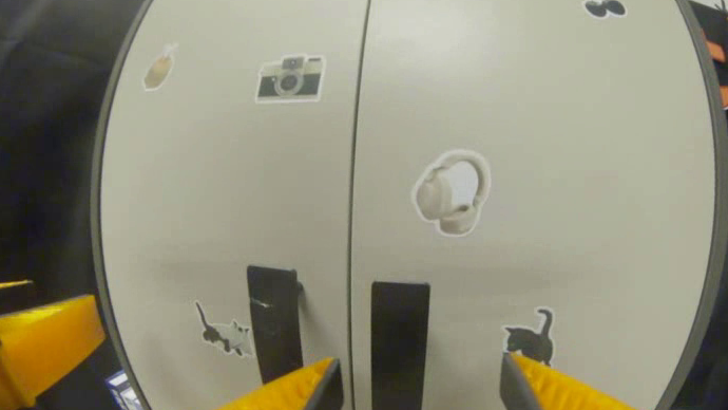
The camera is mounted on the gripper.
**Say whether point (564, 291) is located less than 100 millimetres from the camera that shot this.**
No

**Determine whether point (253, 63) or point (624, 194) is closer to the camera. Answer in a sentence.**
That would be point (624, 194).

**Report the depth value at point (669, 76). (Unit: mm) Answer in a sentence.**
Its depth is about 137 millimetres.

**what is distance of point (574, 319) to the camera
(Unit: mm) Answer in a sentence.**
It's roughly 154 millimetres from the lens.

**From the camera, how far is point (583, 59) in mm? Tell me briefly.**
152 millimetres from the camera.

